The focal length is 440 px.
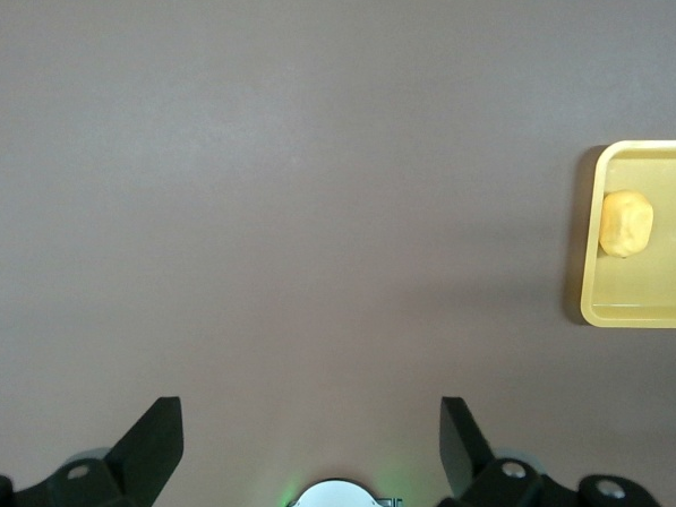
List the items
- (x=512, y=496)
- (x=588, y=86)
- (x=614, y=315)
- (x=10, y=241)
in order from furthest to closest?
(x=10, y=241), (x=614, y=315), (x=588, y=86), (x=512, y=496)

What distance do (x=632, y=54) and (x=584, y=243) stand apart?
25.6 cm

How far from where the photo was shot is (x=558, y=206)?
2.037 feet

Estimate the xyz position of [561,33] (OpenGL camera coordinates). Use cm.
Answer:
(29.5, 29.2, -57.9)

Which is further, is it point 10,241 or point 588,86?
point 10,241

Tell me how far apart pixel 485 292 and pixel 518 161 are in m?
0.194

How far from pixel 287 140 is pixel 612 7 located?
0.461m

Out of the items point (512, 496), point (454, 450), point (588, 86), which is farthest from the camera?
point (588, 86)

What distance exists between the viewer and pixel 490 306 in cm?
65.2

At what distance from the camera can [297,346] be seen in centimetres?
68.2

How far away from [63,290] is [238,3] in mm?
503

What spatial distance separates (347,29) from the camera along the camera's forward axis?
1.950 feet

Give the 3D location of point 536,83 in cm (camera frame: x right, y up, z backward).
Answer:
(26.8, 23.1, -59.3)

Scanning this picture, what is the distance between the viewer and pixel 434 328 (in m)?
0.663

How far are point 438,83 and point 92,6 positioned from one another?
0.487m

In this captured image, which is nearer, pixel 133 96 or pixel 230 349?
pixel 133 96

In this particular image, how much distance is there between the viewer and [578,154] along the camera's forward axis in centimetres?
60.6

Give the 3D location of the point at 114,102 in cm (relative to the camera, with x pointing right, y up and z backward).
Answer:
(-31.9, 21.6, -62.8)

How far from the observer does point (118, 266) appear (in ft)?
2.213

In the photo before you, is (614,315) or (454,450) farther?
(614,315)

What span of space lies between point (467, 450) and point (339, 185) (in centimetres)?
54.1

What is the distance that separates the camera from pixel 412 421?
2.273 feet

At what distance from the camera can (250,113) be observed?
24.48 inches
